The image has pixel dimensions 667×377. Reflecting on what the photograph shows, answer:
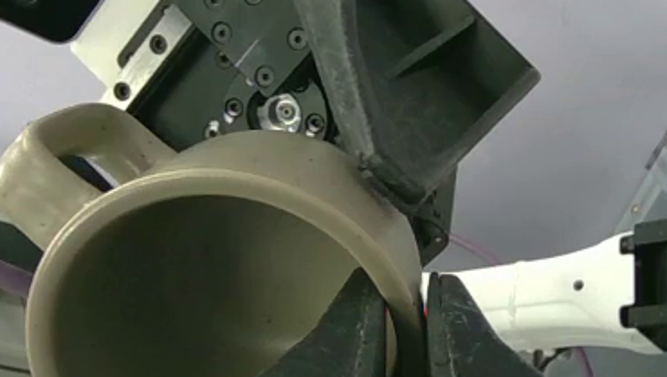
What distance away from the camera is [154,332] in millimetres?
160

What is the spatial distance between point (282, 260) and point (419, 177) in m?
0.042

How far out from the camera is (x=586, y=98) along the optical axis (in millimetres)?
712

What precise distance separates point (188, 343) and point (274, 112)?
3.38 inches

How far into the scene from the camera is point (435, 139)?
162 mm

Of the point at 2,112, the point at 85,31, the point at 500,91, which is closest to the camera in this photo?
the point at 500,91

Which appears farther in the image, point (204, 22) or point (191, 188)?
point (204, 22)

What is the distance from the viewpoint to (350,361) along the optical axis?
96mm

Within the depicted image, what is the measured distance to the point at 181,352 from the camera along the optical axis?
0.541ft

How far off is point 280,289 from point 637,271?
33.9cm

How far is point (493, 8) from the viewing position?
671mm

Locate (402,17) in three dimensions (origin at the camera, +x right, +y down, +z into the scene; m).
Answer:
(0.018, -0.045, 0.203)

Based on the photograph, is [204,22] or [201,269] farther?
[204,22]

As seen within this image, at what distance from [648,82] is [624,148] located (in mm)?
72

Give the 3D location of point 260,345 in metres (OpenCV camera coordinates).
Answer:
(-0.016, 0.035, 0.176)

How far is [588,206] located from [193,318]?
668mm

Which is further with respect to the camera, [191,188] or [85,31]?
[85,31]

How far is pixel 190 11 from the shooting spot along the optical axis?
0.778 ft

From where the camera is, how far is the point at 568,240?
80.1 cm

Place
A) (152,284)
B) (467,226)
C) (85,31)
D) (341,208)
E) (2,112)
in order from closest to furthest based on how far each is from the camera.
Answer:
(341,208), (152,284), (85,31), (2,112), (467,226)

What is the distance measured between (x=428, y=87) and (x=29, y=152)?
86 mm

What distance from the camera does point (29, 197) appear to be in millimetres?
143

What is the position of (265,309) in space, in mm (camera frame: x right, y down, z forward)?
(-14, 26, 175)
